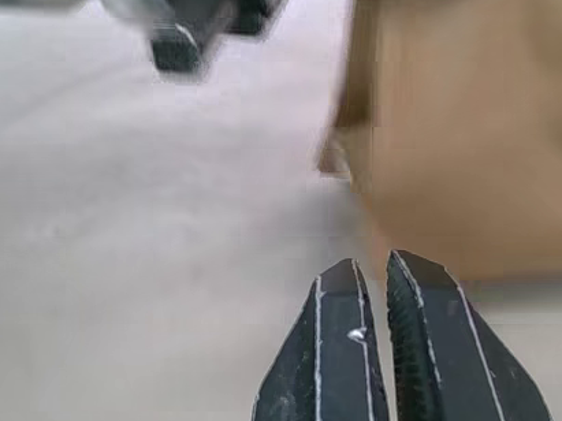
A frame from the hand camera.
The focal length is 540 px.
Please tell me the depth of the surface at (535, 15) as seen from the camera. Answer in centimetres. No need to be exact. Roughly 13 centimetres.
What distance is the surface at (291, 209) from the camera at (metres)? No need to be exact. Maybe 0.20 metres.
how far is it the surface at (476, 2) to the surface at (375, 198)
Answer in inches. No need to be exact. I get 2 inches.
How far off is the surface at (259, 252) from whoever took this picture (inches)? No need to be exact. I'd estimate 7 inches.
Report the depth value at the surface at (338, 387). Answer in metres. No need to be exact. Approximately 0.06 metres.
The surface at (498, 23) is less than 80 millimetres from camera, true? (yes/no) No
